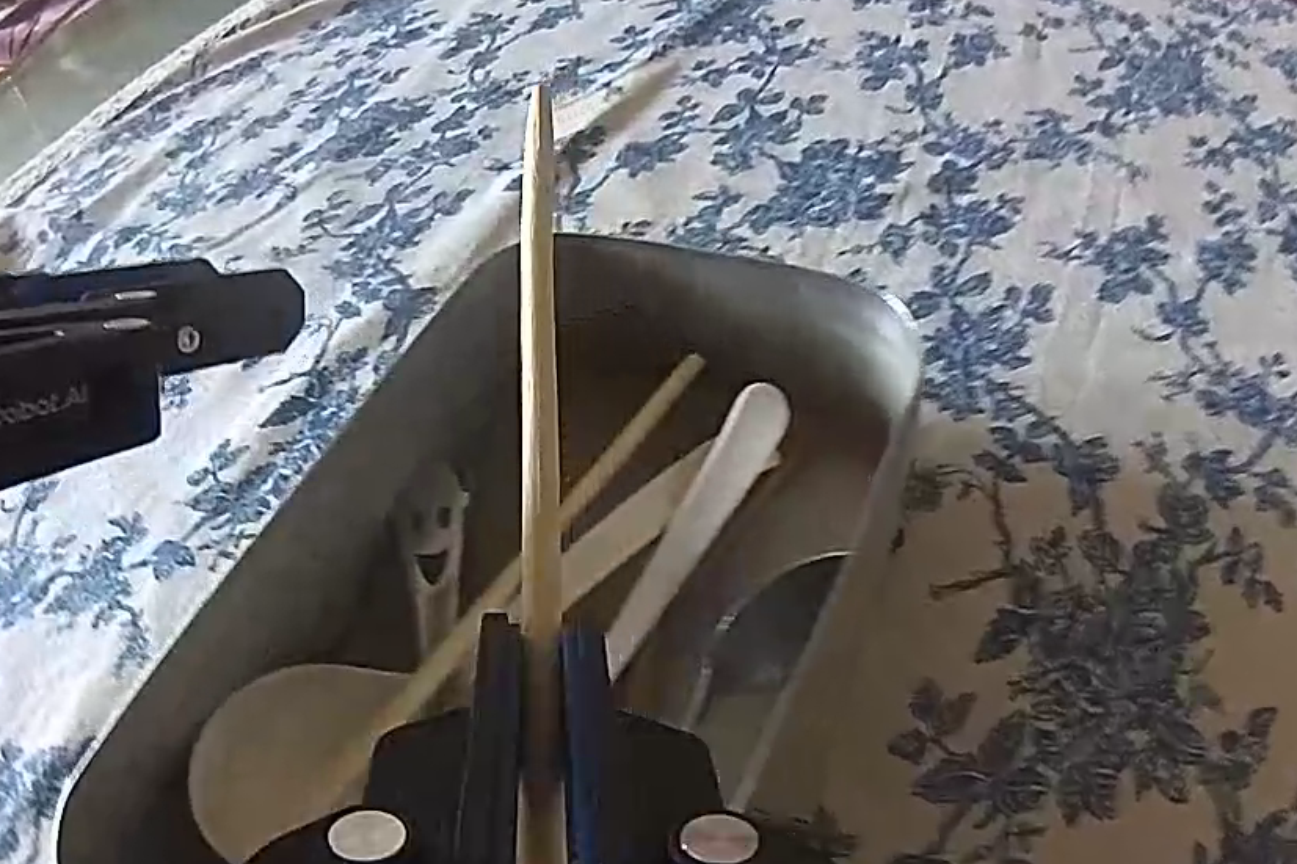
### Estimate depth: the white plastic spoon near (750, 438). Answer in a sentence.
Relative to the camera, the white plastic spoon near (750, 438) sits at a depth of 9 inches.

